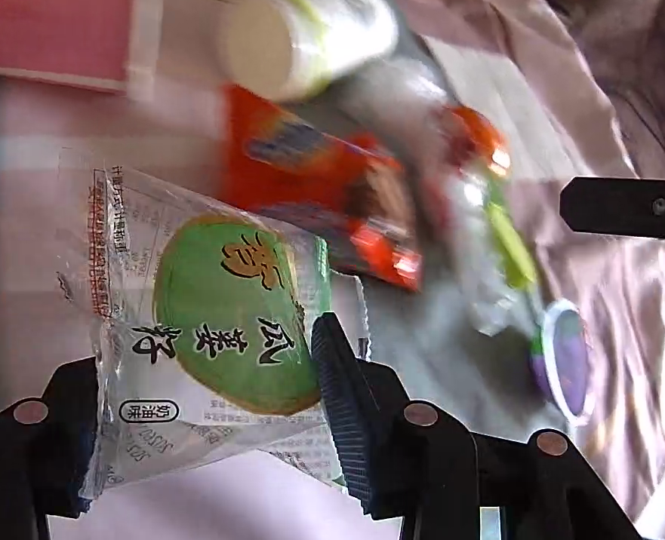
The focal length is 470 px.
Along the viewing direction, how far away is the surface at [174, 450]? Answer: approximately 0.081m
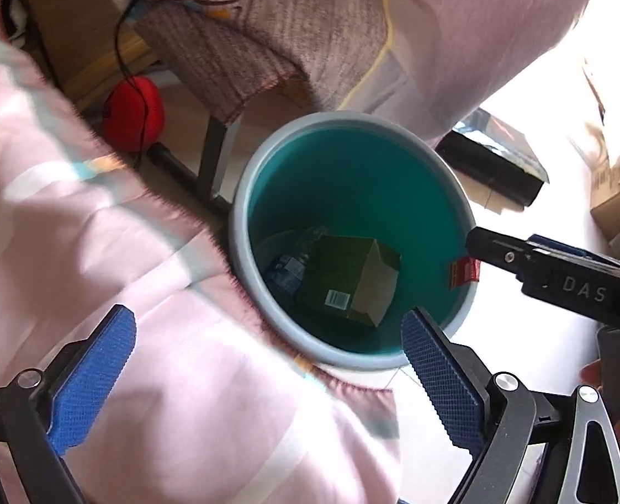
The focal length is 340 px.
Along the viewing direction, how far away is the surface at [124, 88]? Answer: approximately 0.552m
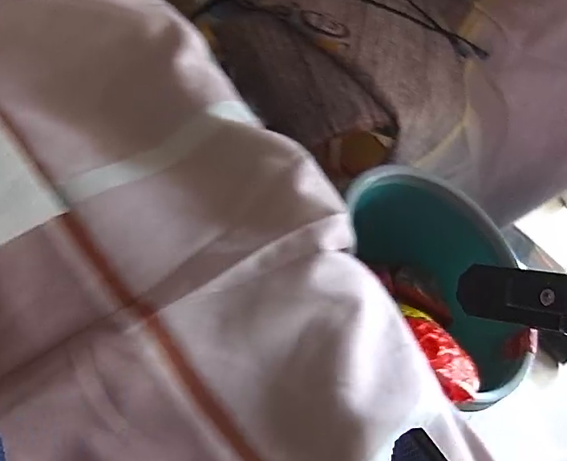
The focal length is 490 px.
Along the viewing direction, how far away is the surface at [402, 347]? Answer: approximately 0.261m
